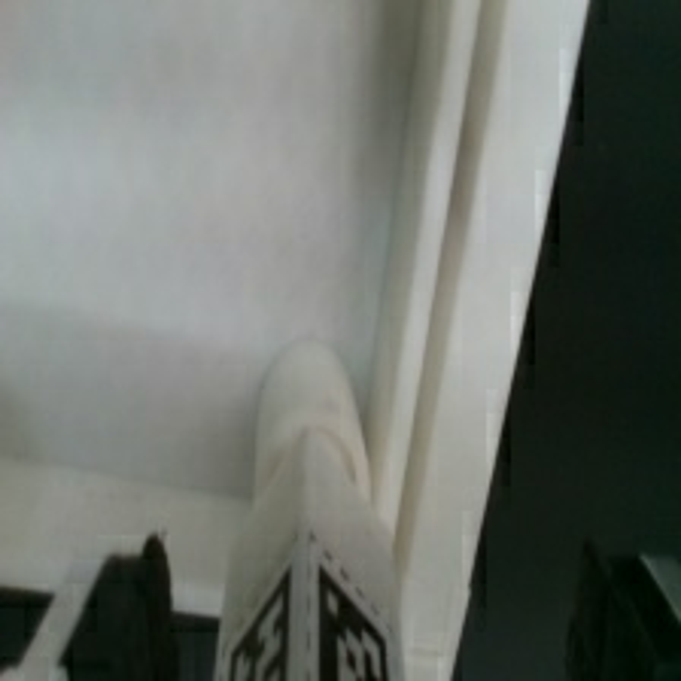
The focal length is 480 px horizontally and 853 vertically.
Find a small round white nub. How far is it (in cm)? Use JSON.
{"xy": [305, 387], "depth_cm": 13.7}
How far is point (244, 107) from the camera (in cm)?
13.6
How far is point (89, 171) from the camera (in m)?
0.134
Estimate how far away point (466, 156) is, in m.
0.121
